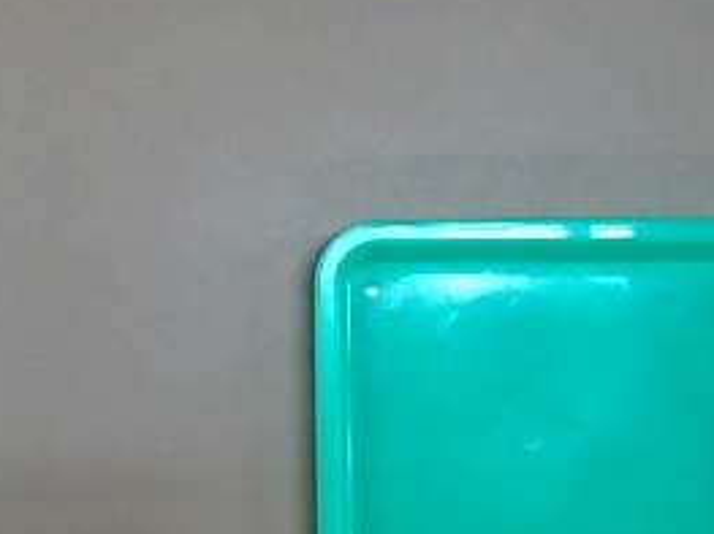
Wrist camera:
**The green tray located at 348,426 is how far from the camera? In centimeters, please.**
about 63.1 centimeters

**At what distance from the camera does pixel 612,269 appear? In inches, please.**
about 26.6 inches

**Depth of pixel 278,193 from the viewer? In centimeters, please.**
about 65.3 centimeters

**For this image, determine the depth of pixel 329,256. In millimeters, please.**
about 627 millimeters

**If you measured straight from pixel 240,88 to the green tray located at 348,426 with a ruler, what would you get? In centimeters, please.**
about 21.8 centimeters

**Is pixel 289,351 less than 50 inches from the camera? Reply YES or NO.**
YES

